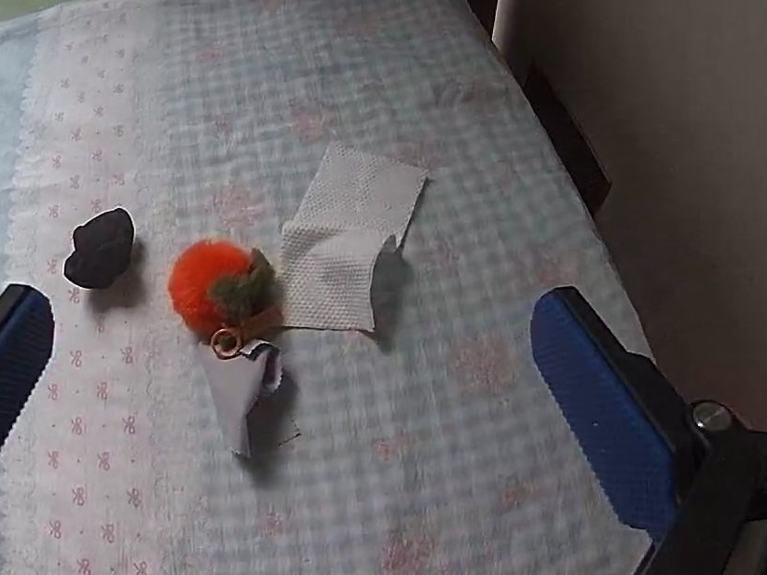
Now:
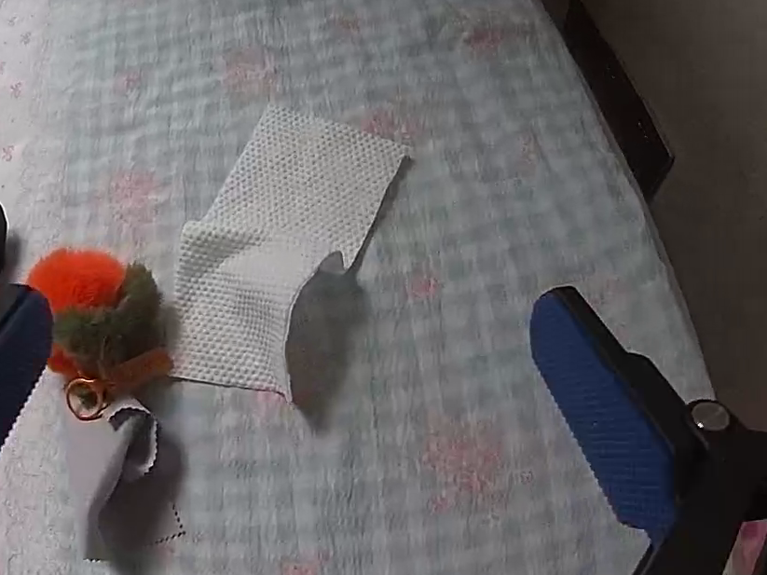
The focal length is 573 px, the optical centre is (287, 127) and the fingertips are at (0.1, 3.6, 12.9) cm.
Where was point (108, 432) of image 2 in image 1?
[248, 363]
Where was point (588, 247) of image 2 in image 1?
[549, 231]
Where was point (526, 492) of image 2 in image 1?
[524, 382]
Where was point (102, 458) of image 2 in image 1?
[246, 380]
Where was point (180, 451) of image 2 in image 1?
[293, 375]
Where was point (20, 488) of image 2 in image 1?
[163, 425]
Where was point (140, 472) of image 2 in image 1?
[271, 389]
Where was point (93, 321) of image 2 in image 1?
[239, 284]
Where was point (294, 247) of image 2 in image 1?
[360, 236]
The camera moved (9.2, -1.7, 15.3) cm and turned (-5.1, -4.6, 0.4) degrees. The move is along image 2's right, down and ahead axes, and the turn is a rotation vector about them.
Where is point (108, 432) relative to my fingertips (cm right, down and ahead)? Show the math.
Match in image 1: (248, 363)
Lens distortion: too large to triangulate
Depth by eye ≈ 24.2 cm
Right of the camera ≈ -8.8 cm
Down from the camera ≈ 15.0 cm
From the fingertips = (right, down, depth) − fingertips = (-8.8, 15.0, 24.2) − (0.1, 3.6, 12.9) = (-8.9, 11.4, 11.3) cm
Would closing now pinch that exact spot? no
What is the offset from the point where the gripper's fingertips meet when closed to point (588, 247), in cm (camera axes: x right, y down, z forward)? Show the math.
Match in image 1: (549, 231)
Lens distortion: large, but it has little effect on this depth
Corrected for the turn = (549, 231) rotated by (5.1, 4.6, -0.4) degrees = (604, 180)
Disparity in y = 180 − 247 = -67 px
Pixels from centre = 180 − 127 = 53 px
Depth = (focal length × move down − pixels from centre × move ahead) / disparity = (573 × (-1.7) − 53 × 15.3) / (-67) = (-974.1 − 810.9) / (-67) = -1785 / (-67) = 26.6 cm
Right of the camera ≈ 15.8 cm
Down from the camera ≈ 6.3 cm
From the fingertips = (right, down, depth) − fingertips = (15.8, 6.3, 26.6) − (0.1, 3.6, 12.9) = (15.7, 2.7, 13.7) cm
Would closing now pinch that exact spot? no
